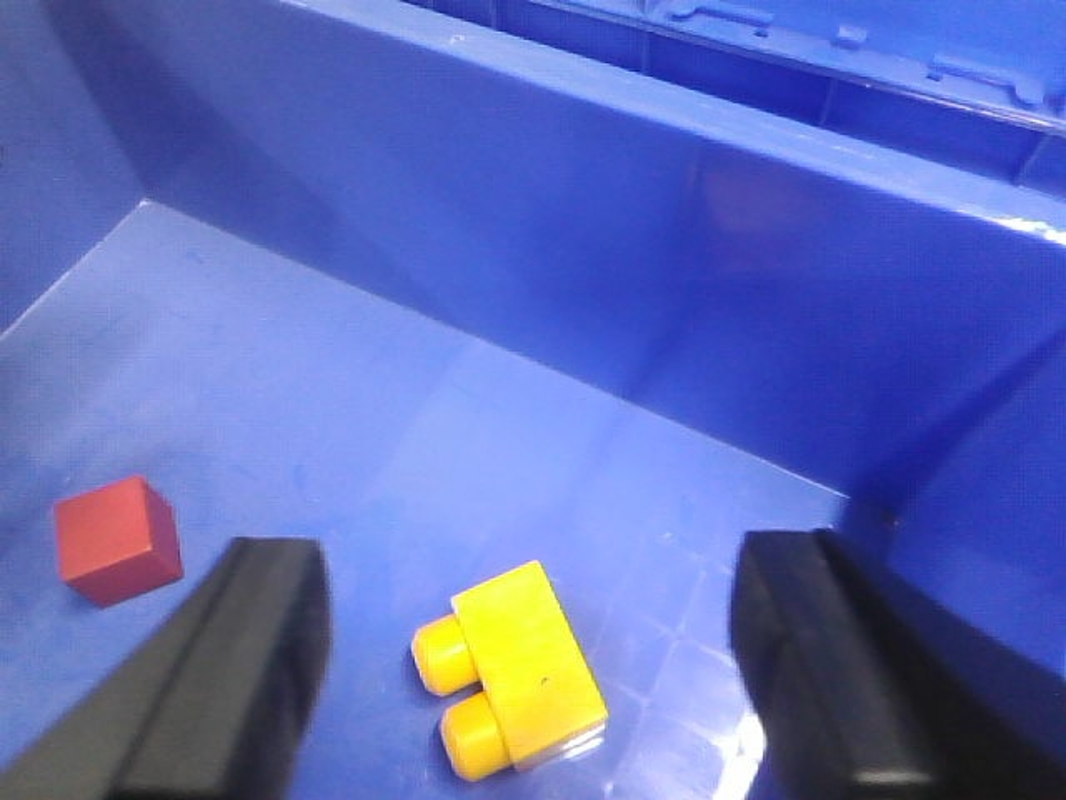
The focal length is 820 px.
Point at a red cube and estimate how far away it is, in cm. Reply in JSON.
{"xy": [117, 532], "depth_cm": 33.7}
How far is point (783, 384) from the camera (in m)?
0.338
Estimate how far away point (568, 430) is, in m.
0.394
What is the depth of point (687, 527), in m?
0.367
